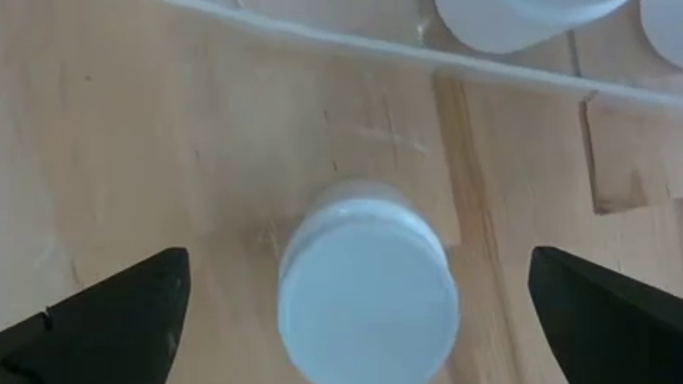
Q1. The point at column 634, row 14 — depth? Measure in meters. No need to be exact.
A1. It's 0.16 m away.

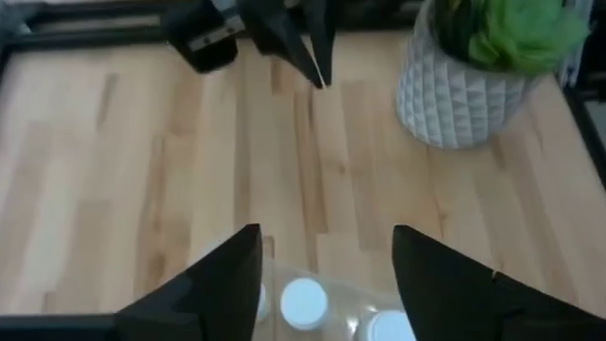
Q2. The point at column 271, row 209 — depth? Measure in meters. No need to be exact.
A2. It's 0.35 m away.

